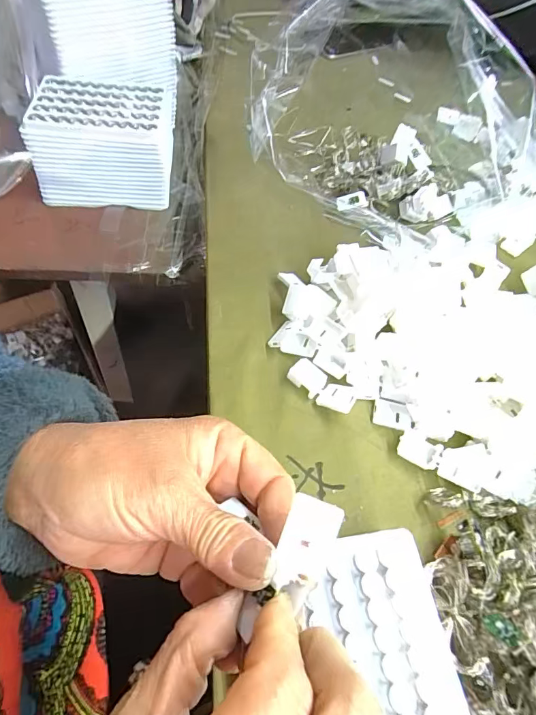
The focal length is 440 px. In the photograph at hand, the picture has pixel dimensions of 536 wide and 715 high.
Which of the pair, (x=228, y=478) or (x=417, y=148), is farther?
(x=417, y=148)

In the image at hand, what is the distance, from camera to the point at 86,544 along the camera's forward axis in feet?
0.62

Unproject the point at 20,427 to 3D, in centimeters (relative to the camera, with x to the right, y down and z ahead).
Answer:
(-10.4, 2.9, 18.5)

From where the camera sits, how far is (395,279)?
0.36 m

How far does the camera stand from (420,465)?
11.99 inches

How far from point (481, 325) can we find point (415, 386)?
3.35 inches

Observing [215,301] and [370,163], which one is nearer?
[215,301]

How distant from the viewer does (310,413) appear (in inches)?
12.47

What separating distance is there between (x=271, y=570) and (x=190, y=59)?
0.64 metres

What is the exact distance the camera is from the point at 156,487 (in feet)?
0.57

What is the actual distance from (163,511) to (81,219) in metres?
0.38

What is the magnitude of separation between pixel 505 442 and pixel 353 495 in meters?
0.11

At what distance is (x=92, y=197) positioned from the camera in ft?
1.46

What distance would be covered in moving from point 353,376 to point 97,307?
369 mm

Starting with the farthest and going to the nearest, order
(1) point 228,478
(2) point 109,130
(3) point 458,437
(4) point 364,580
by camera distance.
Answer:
(2) point 109,130 → (3) point 458,437 → (4) point 364,580 → (1) point 228,478

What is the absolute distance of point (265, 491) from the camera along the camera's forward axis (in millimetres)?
194

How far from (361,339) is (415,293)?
7.0 centimetres

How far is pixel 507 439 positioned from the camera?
0.993 ft

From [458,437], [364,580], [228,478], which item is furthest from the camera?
[458,437]

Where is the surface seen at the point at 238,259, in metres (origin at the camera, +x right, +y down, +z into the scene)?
(-0.027, -0.087, 0.384)

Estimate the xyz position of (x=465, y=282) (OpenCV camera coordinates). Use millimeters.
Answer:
(167, -64, 370)

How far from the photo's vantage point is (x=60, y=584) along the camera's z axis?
0.33 metres

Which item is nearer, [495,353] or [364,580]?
[364,580]
